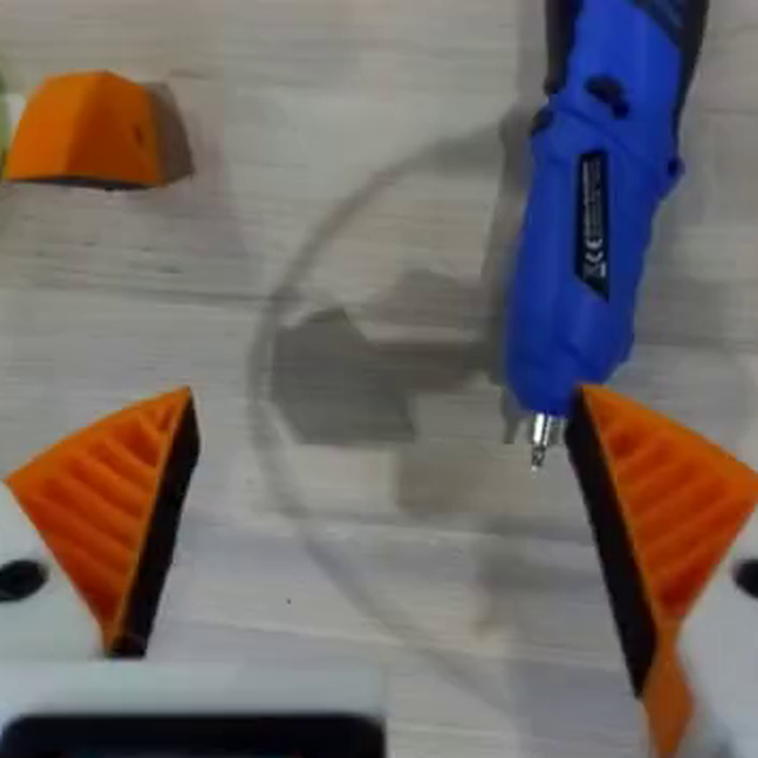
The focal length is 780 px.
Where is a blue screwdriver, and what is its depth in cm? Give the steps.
Location: (624, 43)
Opposite edges: (523, 221), (650, 237)
Span in the image = √((650 − 523)² + (237 − 221)²) = 128 px
True span ≈ 4.5 cm
Distance from the camera = focal length × true span / span in the image = 780 × 4.5 / 128 = 27.4 cm
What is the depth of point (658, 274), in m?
0.313
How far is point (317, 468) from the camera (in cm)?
34.0
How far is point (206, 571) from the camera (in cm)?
35.4
